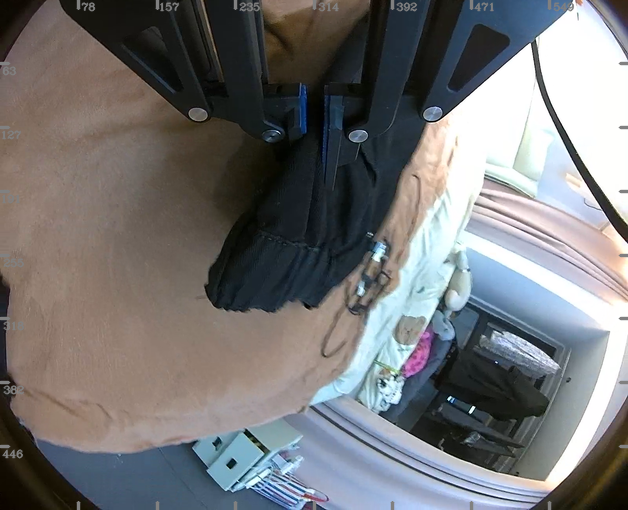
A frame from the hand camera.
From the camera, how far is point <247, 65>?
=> 0.047 m.
